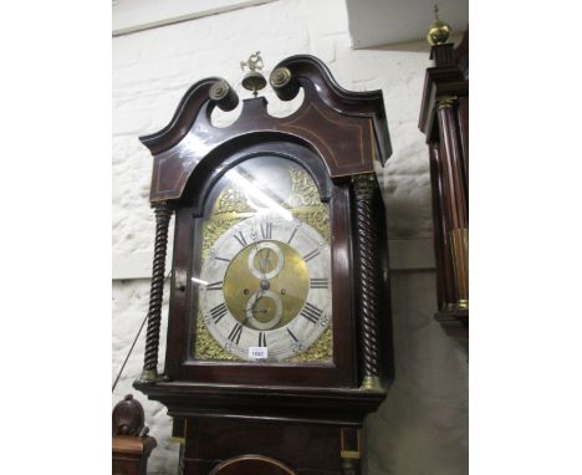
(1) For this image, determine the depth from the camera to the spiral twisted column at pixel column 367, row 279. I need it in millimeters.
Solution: 1373
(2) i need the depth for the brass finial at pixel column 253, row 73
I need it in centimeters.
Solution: 156
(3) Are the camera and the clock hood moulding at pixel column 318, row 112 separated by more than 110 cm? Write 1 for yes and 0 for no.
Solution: 1
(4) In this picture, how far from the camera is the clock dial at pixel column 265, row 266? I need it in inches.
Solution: 58
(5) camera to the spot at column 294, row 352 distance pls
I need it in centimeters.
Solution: 141
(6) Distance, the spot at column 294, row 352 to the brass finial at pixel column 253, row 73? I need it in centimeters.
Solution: 66
